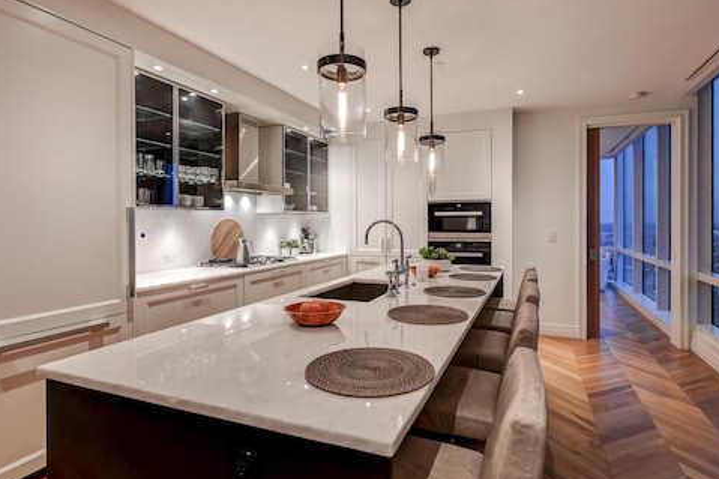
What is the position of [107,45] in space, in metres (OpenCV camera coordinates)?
(-1.44, -1.10, 2.47)

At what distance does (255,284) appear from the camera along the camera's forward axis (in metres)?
3.65

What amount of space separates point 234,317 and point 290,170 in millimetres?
3025

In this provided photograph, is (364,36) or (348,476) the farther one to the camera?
(364,36)

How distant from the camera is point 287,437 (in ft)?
3.16

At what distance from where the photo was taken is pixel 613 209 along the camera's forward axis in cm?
796

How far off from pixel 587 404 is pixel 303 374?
2631 mm

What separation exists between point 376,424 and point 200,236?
3493mm

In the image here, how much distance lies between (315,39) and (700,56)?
2934 millimetres

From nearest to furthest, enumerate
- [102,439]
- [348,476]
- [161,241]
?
[348,476]
[102,439]
[161,241]

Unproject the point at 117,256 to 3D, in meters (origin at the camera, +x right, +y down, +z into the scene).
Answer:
(-1.41, 0.10, 2.53)

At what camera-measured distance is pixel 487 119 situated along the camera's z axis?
15.4 ft

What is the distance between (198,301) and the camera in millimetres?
3095

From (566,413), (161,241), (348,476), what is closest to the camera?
(348,476)

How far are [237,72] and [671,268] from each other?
476 centimetres

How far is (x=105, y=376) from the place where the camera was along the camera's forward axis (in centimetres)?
118

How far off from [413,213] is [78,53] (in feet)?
11.7

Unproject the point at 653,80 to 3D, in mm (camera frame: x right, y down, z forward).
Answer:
(2638, -1421, 3659)

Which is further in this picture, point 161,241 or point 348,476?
point 161,241

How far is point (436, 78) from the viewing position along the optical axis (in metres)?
3.74

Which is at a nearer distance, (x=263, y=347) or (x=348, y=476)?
(x=348, y=476)

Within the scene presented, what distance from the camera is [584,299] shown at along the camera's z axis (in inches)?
179

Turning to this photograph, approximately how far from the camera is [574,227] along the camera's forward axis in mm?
4624
